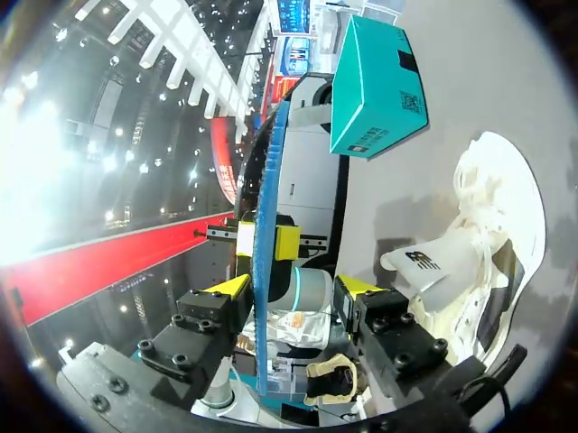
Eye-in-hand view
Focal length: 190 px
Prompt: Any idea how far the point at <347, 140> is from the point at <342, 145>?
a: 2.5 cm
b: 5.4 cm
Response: b

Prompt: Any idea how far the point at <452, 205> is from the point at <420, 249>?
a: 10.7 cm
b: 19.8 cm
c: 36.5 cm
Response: b

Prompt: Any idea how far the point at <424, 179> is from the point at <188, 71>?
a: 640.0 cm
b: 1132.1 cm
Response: a

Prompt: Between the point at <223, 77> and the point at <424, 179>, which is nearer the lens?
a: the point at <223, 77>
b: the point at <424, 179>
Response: b

